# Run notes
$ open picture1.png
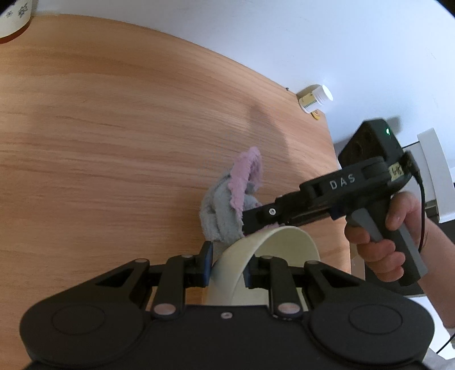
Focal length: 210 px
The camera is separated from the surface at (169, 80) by 25.0 centimeters.
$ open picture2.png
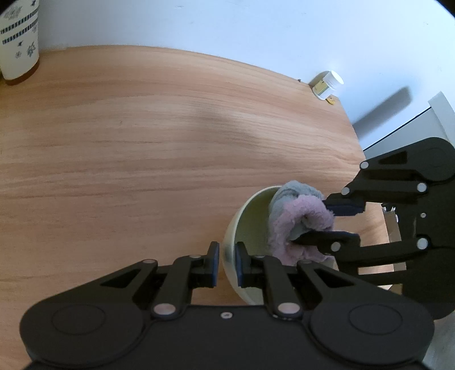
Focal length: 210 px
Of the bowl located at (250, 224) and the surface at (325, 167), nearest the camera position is the bowl located at (250, 224).
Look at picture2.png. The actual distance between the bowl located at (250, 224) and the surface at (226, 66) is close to 28.9 centimeters.
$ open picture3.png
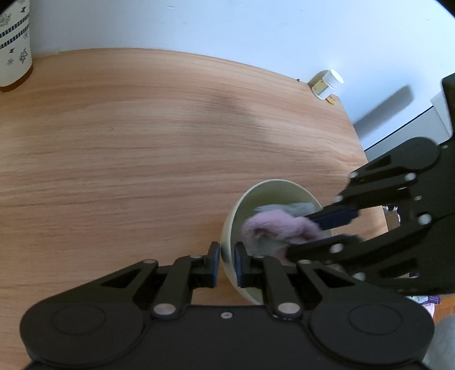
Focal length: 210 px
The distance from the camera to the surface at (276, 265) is 9.5 centimeters.
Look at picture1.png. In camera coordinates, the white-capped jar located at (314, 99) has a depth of 39.8 centimeters.
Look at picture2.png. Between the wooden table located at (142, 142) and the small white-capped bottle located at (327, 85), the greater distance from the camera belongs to the small white-capped bottle.
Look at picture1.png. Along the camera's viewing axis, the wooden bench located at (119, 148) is 19.9 centimeters out.
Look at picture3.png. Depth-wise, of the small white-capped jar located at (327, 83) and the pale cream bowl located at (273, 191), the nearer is the pale cream bowl.
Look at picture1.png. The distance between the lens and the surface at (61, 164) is 15.9 centimeters.
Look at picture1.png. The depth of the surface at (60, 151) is 16.0 centimeters.
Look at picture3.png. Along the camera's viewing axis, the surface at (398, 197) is 11.9 centimeters out.
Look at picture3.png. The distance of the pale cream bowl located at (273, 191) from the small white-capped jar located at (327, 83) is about 35.0 centimeters.
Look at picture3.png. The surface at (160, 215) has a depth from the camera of 20.3 centimeters.
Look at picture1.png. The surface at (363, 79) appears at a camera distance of 34.7 centimeters.
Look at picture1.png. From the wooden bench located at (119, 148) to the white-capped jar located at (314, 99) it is 39.1 centimeters.
